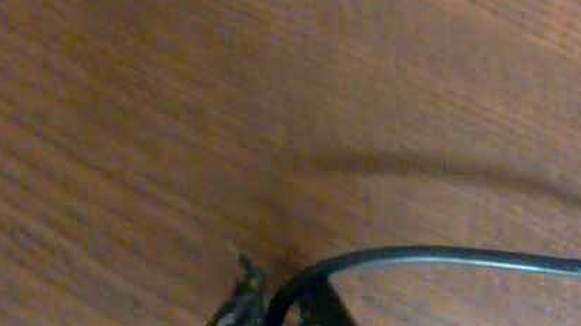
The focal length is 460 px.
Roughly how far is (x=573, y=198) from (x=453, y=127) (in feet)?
0.103

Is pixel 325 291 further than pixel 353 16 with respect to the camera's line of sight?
No

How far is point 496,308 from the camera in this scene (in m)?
0.105

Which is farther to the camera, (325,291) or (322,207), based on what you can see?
(322,207)

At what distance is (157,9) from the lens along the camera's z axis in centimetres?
11.1

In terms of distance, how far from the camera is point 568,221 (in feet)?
0.345

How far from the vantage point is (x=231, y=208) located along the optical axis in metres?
0.109

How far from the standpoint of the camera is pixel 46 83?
4.39 inches

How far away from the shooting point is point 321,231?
10.8cm

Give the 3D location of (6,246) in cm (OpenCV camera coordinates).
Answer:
(-6.7, 2.0, 11.1)

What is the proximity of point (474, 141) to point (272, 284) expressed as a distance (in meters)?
0.057

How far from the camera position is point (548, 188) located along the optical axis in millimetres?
106

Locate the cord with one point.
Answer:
(480,259)

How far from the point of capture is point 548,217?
0.346 ft

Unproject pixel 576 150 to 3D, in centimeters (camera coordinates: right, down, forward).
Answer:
(6.6, -0.3, 10.5)

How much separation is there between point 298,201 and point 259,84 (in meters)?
0.029

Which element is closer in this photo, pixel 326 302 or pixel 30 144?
pixel 326 302
